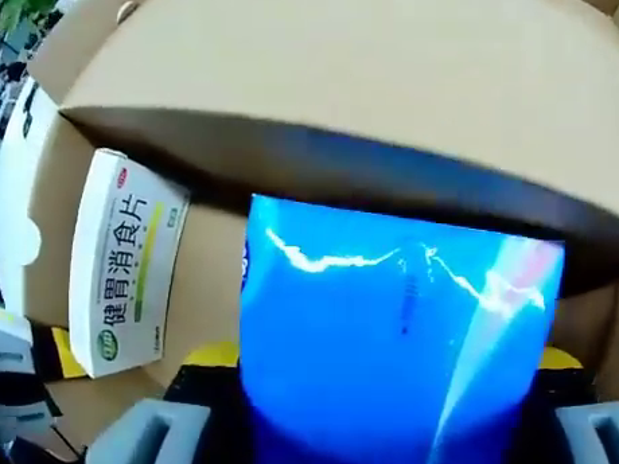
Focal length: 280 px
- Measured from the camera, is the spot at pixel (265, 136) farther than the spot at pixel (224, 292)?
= No
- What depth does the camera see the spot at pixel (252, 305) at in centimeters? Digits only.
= 7.2
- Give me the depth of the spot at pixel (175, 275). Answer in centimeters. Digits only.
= 16.4
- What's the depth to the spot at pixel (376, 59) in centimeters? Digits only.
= 5.5
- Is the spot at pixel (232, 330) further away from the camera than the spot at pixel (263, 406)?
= Yes
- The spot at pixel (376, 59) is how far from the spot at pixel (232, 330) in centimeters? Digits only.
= 14.6
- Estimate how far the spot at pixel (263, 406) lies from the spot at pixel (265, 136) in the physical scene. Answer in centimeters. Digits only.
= 7.3
